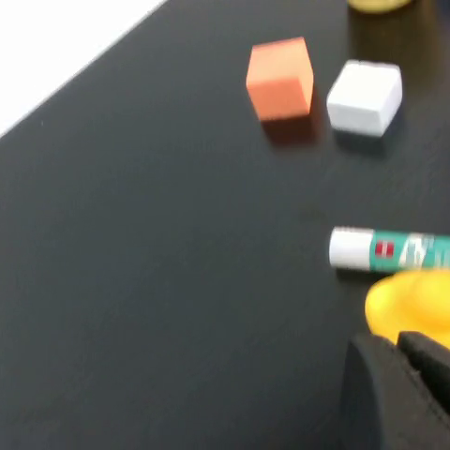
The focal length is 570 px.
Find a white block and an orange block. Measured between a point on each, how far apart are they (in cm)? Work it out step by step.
White block: pixel (365, 94), depth ≈ 35.7 cm
Orange block: pixel (279, 80), depth ≈ 38.4 cm
Difference in the image plane ≈ 5.0 cm
Depth difference = 38.4 − 35.7 = 2.7 cm
Total distance = √(difference in the image plane² + depth difference²) = √(5.0² + 2.7²) = 5.7 cm
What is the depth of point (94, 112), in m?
0.511
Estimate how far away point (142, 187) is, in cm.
42.9
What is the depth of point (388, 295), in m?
0.278
